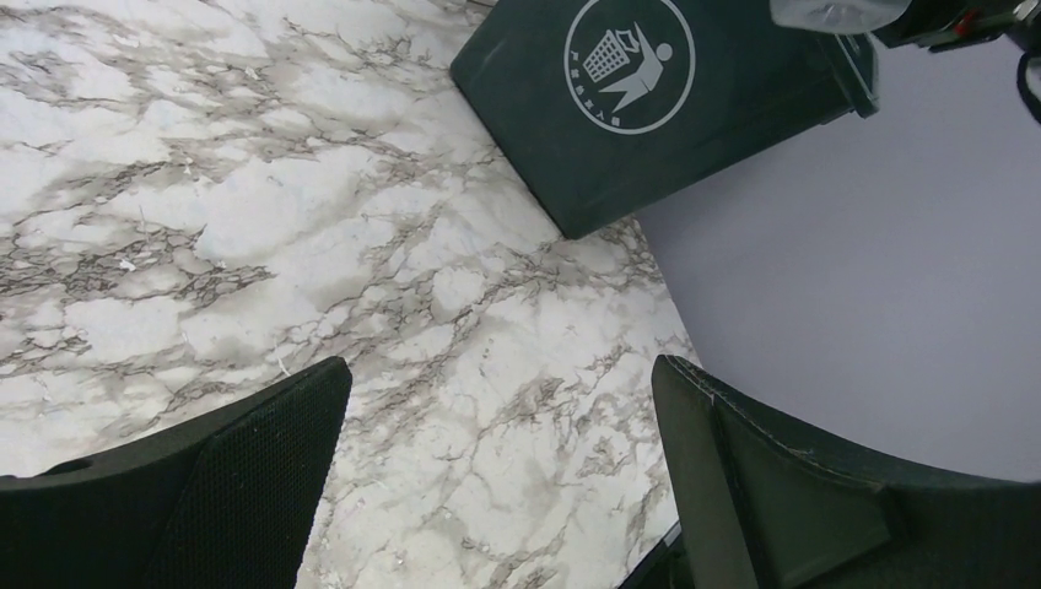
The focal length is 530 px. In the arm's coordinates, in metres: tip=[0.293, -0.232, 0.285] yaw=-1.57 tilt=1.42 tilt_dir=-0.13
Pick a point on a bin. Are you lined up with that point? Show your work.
Bin: at (630, 92)
Spot straight below the gripper: (232, 489)
Gap right in the picture ~ 0.227 m
Gap up in the picture ~ 0.365 m
Picture right, in the arm's axes = (cos(yaw), sin(yaw)) = (cos(-1.57), sin(-1.57)) = (0.001, -1.000)
Picture up, in the arm's axes = (-sin(yaw), cos(yaw)) = (1.000, 0.001)
Move = gap right * picture right + gap up * picture up = 0.227 * (0.001, -1.000) + 0.365 * (1.000, 0.001) = (0.365, -0.227) m
New position = tip + move = (0.293, -0.232) + (0.365, -0.227) = (0.658, -0.459) m
Length of the move = sqrt(0.365**2 + (-0.227)**2) = 0.430 m
Lined up (within 0.02 m)? 0.430 >= 0.02, so no
